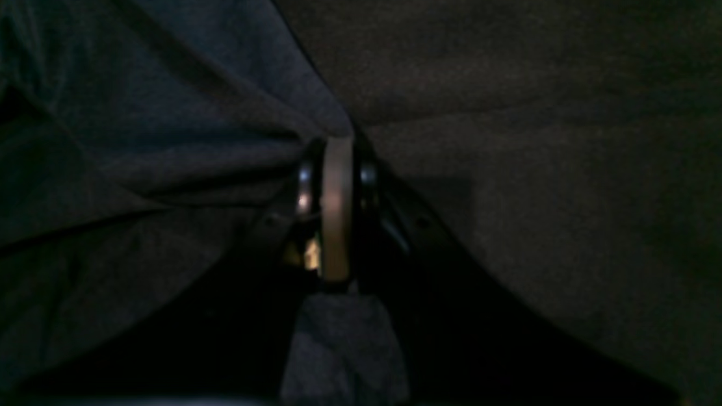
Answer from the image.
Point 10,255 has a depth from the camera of 7 inches.
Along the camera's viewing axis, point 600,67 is 6 inches out.
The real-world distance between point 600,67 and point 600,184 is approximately 2 inches.
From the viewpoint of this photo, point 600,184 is 6 inches away.
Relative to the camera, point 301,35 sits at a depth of 6 inches.
